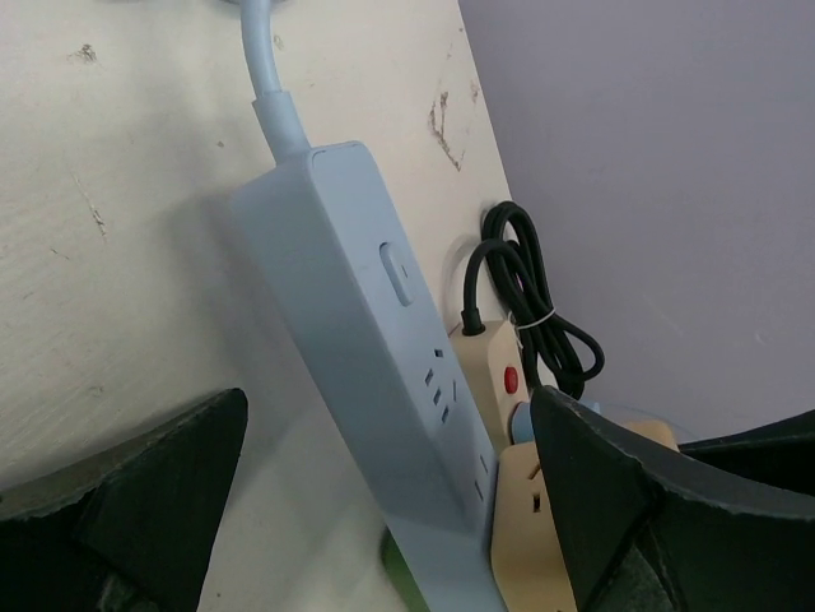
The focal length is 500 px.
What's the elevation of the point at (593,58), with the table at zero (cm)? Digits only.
7.1
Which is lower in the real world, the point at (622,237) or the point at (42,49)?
point at (42,49)
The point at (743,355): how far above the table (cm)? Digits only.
15.6
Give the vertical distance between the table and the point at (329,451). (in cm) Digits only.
0.0
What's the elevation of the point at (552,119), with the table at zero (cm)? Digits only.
3.1
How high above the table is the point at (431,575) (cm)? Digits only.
5.0
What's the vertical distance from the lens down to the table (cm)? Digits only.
12.6
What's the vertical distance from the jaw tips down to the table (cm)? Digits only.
4.3
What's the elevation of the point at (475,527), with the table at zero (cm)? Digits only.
6.7
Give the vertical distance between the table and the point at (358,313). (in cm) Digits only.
5.5
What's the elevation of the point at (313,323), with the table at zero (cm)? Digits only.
4.3
